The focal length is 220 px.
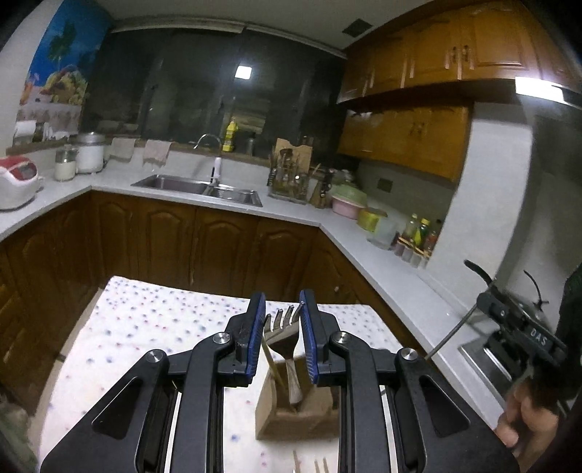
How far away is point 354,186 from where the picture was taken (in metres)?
1.82

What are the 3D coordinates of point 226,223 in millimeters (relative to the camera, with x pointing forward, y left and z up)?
(1208, 295, 87)

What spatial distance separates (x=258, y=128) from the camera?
1.66 metres

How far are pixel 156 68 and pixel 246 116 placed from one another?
0.97m

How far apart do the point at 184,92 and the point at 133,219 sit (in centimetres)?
114.0

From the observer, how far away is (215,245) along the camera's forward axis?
4.089 feet

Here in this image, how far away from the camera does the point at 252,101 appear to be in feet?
5.17

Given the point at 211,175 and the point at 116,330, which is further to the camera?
the point at 211,175

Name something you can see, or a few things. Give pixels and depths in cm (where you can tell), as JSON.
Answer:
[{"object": "brown wooden utensil holder", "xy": [291, 411], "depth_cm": 21.2}, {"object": "metal fork", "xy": [282, 331], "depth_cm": 11.2}, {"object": "metal rod", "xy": [451, 334]}, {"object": "rice cooker", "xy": [16, 181]}, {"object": "sink", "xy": [200, 187], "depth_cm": 142.5}, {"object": "utensil rack", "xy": [288, 178], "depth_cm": 152.2}]

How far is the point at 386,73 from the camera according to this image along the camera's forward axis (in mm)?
971

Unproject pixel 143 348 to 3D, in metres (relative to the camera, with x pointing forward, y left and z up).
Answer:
(0.331, 0.260, -0.207)

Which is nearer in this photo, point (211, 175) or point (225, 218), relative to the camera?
point (225, 218)

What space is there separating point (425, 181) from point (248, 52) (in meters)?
1.70

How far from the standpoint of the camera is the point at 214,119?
5.139ft

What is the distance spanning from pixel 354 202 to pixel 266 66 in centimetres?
135.8

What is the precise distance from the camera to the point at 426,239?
1.05 m

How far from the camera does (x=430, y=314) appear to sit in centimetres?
60.0

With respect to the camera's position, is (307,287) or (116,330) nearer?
(116,330)
